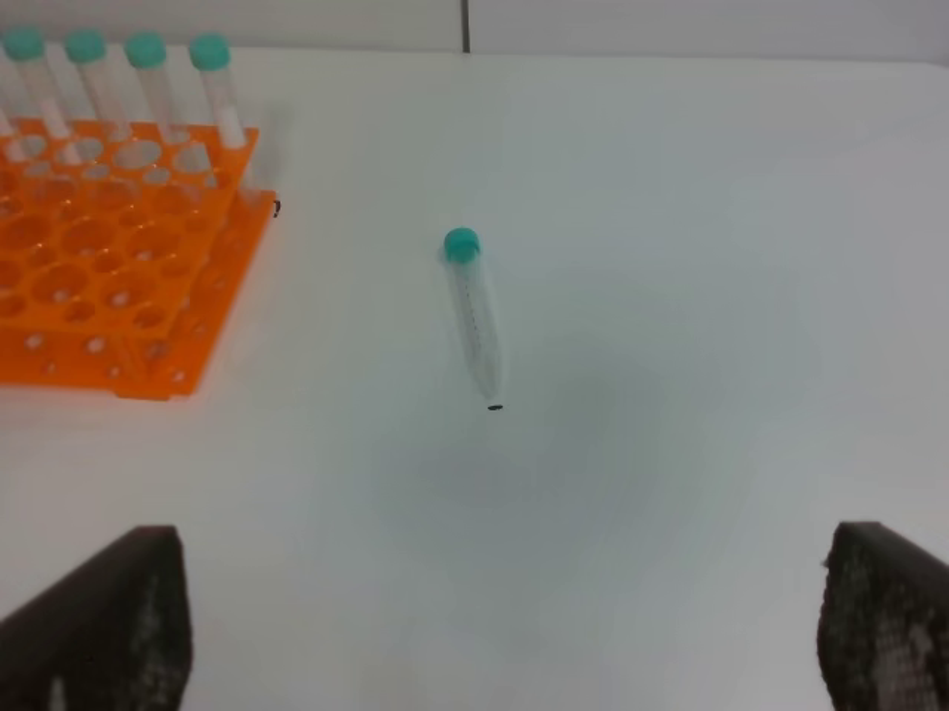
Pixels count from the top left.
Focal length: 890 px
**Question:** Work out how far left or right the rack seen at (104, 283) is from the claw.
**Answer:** left 19.3 cm

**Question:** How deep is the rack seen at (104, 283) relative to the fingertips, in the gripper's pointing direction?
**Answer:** roughly 34.9 cm

